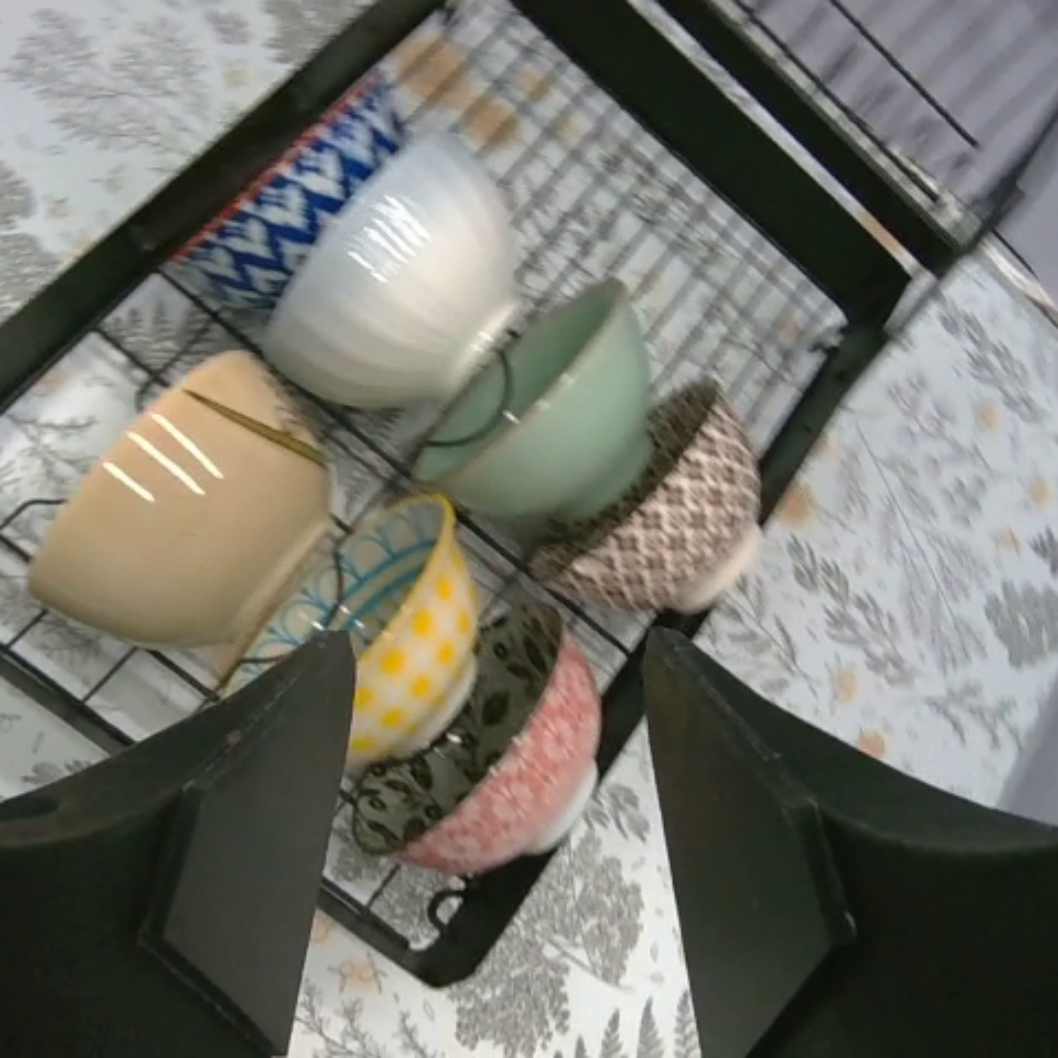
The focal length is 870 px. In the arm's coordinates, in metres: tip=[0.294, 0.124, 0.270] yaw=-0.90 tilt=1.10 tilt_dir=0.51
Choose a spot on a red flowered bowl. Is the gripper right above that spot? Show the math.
Red flowered bowl: at (497, 792)
Spot straight below the gripper: (373, 680)
Error right in the picture ≈ 0.042 m
Error up in the picture ≈ -0.036 m
Picture right, in the arm's axes = (cos(yaw), sin(yaw)) = (cos(-0.90), sin(-0.90)) = (0.622, -0.783)
Picture up, in the arm's axes = (-sin(yaw), cos(yaw)) = (0.783, 0.622)
Move = error right × picture right + error up × picture up = 0.042 × (0.622, -0.783) + (-0.036) × (0.783, 0.622) = (-0.002, -0.055) m
Target = tip + move = (0.294, 0.124) + (-0.002, -0.055) = (0.292, 0.069) m
Length of the move = √((-0.002)² + (-0.055)²) = 0.055 m
Lined up (within 0.02 m)? 0.055 ≥ 0.02, so no
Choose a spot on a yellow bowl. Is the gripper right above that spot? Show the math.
Yellow bowl: at (408, 607)
Spot straight below the gripper: (373, 680)
Error right in the picture ≈ 0.009 m
Error up in the picture ≈ 0.023 m
Picture right, in the arm's axes = (cos(yaw), sin(yaw)) = (cos(-0.90), sin(-0.90)) = (0.622, -0.783)
Picture up, in the arm's axes = (-sin(yaw), cos(yaw)) = (0.783, 0.622)
Move = error right × picture right + error up × picture up = 0.009 × (0.622, -0.783) + 0.023 × (0.783, 0.622) = (0.024, 0.007) m
Target = tip + move = (0.294, 0.124) + (0.024, 0.007) = (0.318, 0.131) m
Length of the move = √(0.024² + 0.007²) = 0.025 m
Lined up (within 0.02 m)? 0.025 ≥ 0.02, so no
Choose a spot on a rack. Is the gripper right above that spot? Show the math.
Rack: at (644, 170)
Spot straight below the gripper: (373, 680)
Error right in the picture ≈ 0.158 m
Error up in the picture ≈ 0.288 m
Picture right, in the arm's axes = (cos(yaw), sin(yaw)) = (cos(-0.90), sin(-0.90)) = (0.622, -0.783)
Picture up, in the arm's axes = (-sin(yaw), cos(yaw)) = (0.783, 0.622)
Move = error right × picture right + error up × picture up = 0.158 × (0.622, -0.783) + 0.288 × (0.783, 0.622) = (0.324, 0.055) m
Target = tip + move = (0.294, 0.124) + (0.324, 0.055) = (0.618, 0.179) m
Length of the move = √(0.324² + 0.055²) = 0.329 m
Lined up (within 0.02 m)? 0.329 ≥ 0.02, so no
